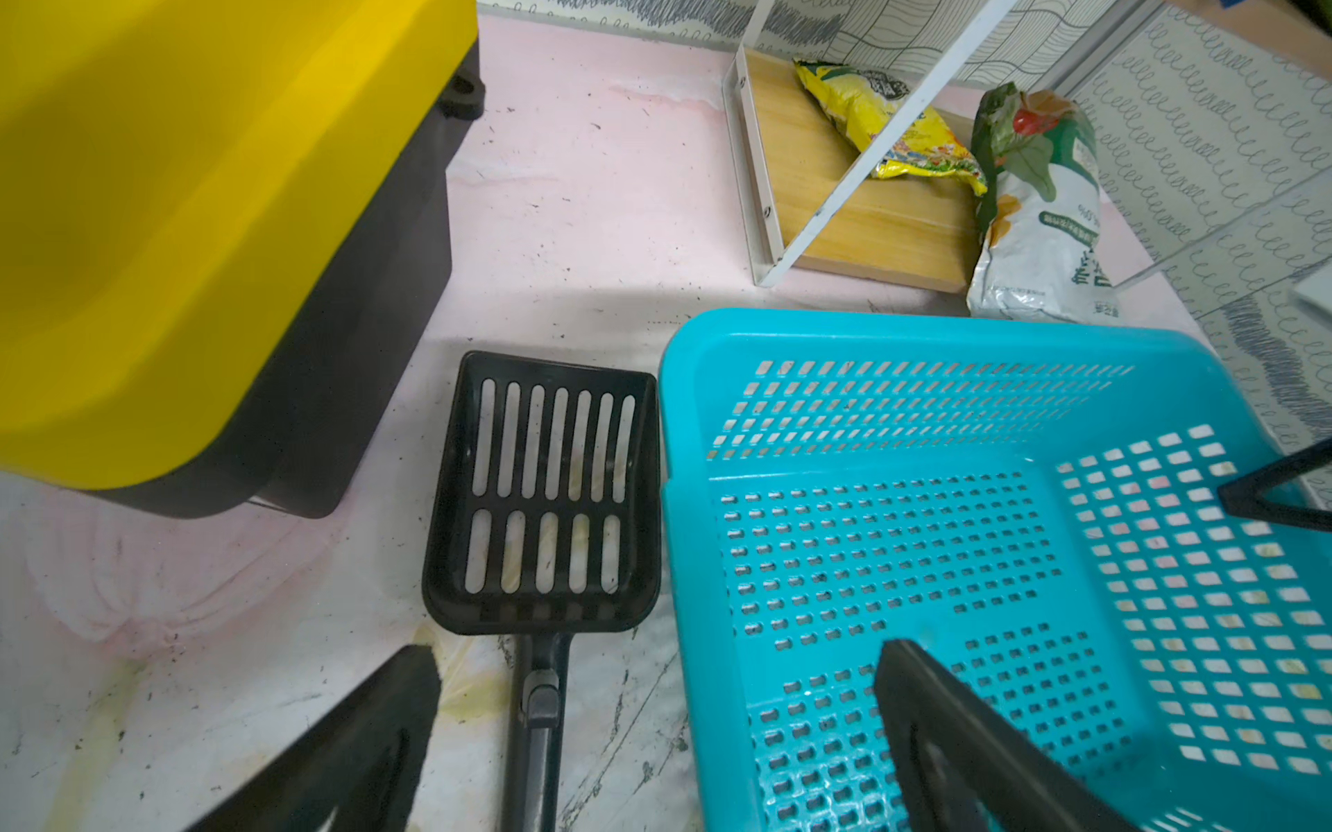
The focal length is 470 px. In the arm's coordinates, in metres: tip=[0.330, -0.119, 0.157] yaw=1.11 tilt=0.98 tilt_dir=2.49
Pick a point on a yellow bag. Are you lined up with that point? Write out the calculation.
Yellow bag: pixel (857, 96)
Where the gripper would land if lowered vertically: (579, 669)
Error right in the picture ≈ 0.171 m
Error up in the picture ≈ 0.348 m
Picture right, in the arm's axes = (cos(yaw), sin(yaw)) = (cos(1.11), sin(1.11)) = (0.445, 0.896)
Picture up, in the arm's axes = (-sin(yaw), cos(yaw)) = (-0.896, 0.445)
Move = error right · picture right + error up · picture up = 0.171 · (0.445, 0.896) + 0.348 · (-0.896, 0.445) = (-0.236, 0.308) m
New position = tip + move = (0.330, -0.119) + (-0.236, 0.308) = (0.094, 0.189) m
Distance to move = √((-0.236)² + 0.308²) = 0.388 m
Lined up (within 0.02 m)? 0.388 ≥ 0.02, so no
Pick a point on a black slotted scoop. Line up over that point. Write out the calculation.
Black slotted scoop: pixel (543, 547)
Where the gripper would land if lowered vertically: (579, 669)
Error right in the picture ≈ -0.021 m
Error up in the picture ≈ 0.050 m
Picture right, in the arm's axes = (cos(yaw), sin(yaw)) = (cos(1.11), sin(1.11)) = (0.445, 0.896)
Picture up, in the arm's axes = (-sin(yaw), cos(yaw)) = (-0.896, 0.445)
Move = error right · picture right + error up · picture up = -0.021 · (0.445, 0.896) + 0.050 · (-0.896, 0.445) = (-0.054, 0.003) m
New position = tip + move = (0.330, -0.119) + (-0.054, 0.003) = (0.276, -0.116) m
Distance to move = √((-0.054)² + 0.003²) = 0.054 m
Lined up before moving (within 0.02 m)? 0.054 ≥ 0.02, so no
